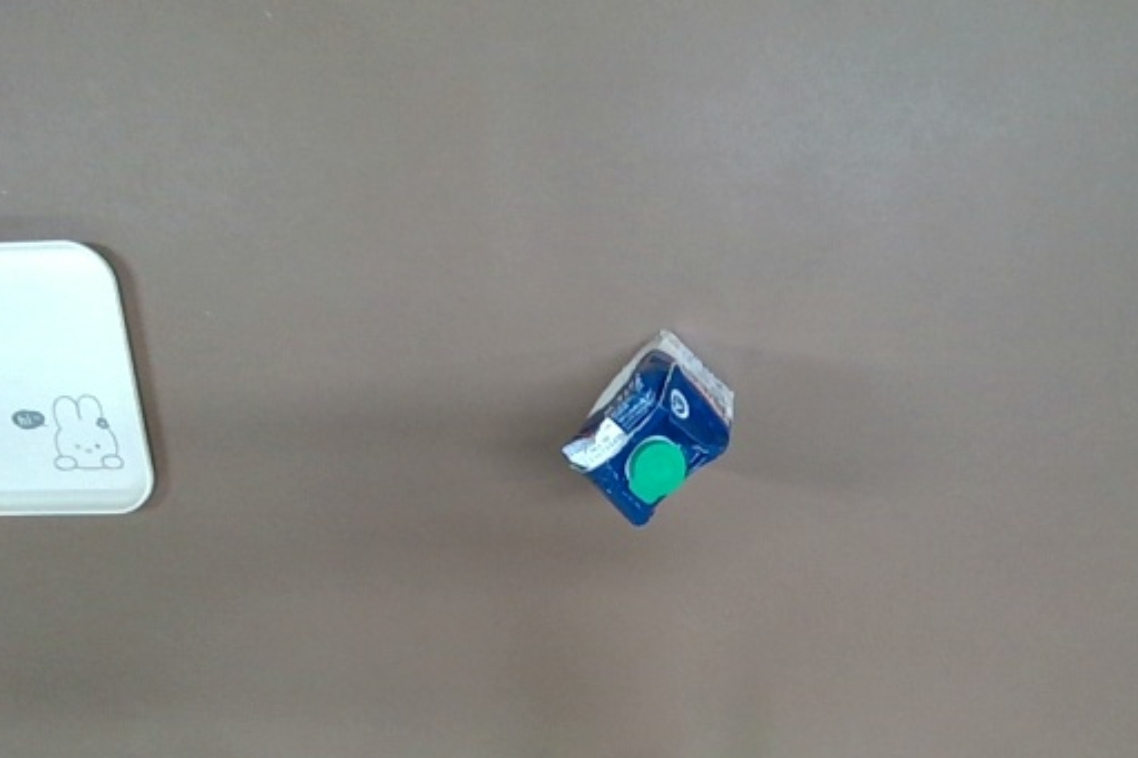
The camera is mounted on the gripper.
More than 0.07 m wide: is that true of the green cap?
No.
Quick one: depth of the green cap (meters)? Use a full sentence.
Looking through the camera, the green cap is about 0.491 m away.
